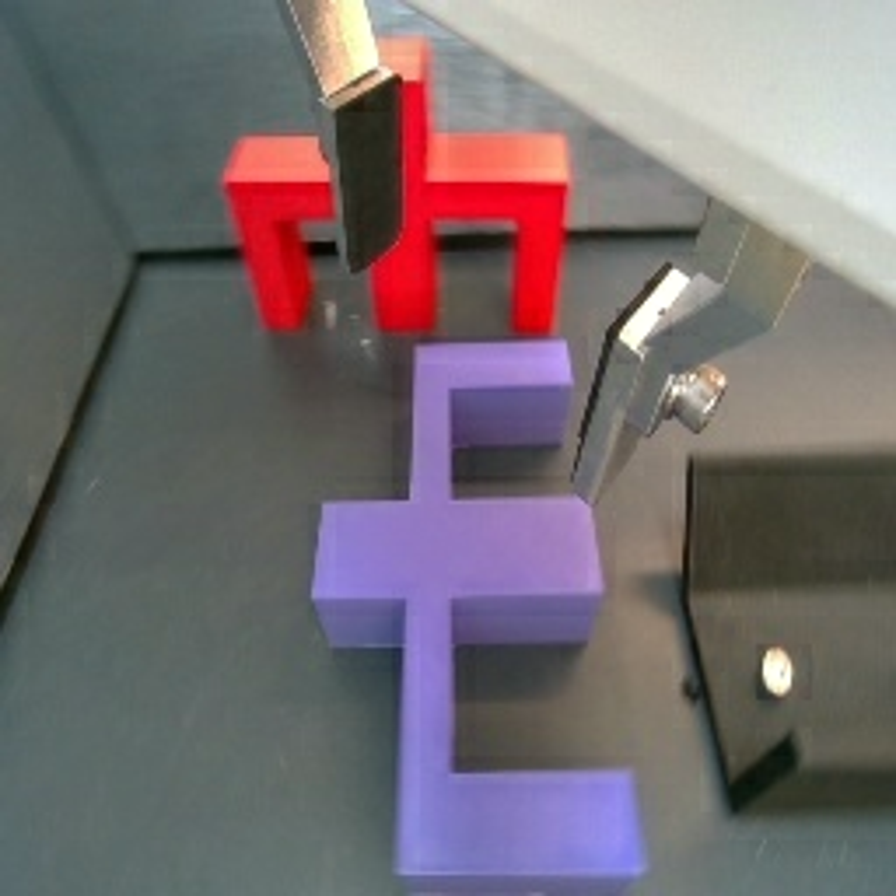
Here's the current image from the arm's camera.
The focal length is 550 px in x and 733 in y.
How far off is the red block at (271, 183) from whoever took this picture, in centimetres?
24.7
